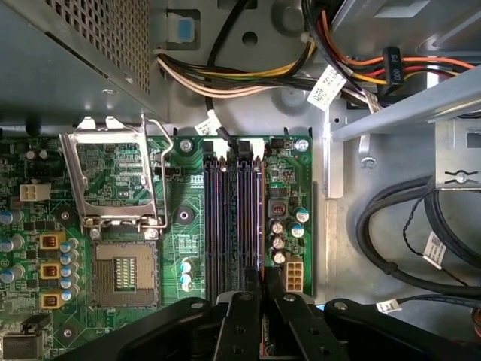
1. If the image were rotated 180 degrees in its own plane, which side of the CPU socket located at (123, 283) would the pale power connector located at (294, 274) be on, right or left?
left
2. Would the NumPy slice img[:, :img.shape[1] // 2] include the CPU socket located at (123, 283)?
yes
